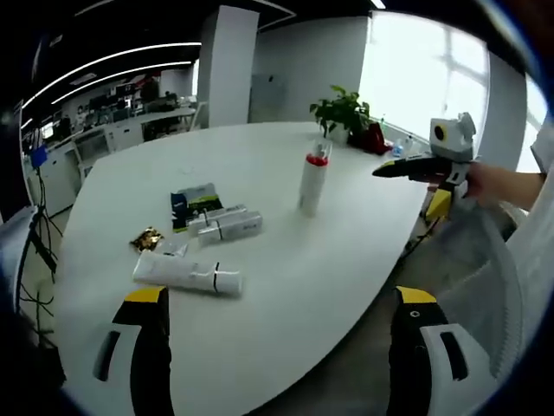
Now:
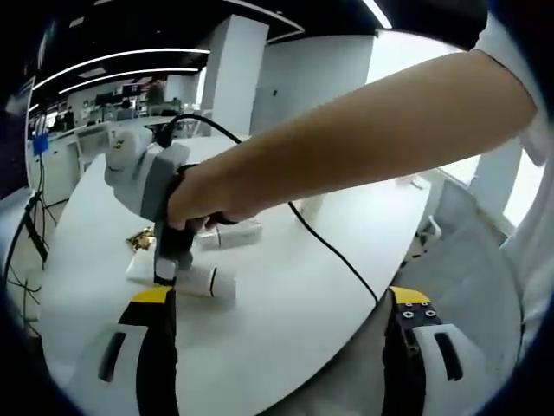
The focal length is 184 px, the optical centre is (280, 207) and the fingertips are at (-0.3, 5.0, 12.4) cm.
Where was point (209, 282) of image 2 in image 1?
[212, 277]
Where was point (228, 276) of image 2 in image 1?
[230, 271]
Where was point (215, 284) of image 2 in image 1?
[218, 280]
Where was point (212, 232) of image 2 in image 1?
[213, 227]
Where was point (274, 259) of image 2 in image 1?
[276, 250]
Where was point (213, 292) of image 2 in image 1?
[217, 287]
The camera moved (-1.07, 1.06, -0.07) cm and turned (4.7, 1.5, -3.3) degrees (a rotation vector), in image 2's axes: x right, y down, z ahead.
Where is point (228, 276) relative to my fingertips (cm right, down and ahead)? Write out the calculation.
In image 1: (230, 271)
Lens distortion: too large to triangulate
Estimated depth ≈ 23.3 cm
Right of the camera ≈ -7.3 cm
Down from the camera ≈ 9.5 cm
From the fingertips = (right, down, depth) - fingertips = (-7.3, 9.5, 23.3) - (-0.3, 5.0, 12.4) = (-7.0, 4.5, 10.9) cm
Is that point where the fingertips would close? no
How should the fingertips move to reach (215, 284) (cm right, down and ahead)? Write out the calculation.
In image 1: (218, 280)
Lens distortion: too large to triangulate
Estimated depth ≈ 21.5 cm
Right of the camera ≈ -8.6 cm
Down from the camera ≈ 10.1 cm
From the fingertips = (right, down, depth) - fingertips = (-8.6, 10.1, 21.5) - (-0.3, 5.0, 12.4) = (-8.3, 5.1, 9.1) cm
Is that point where the fingertips would close? no
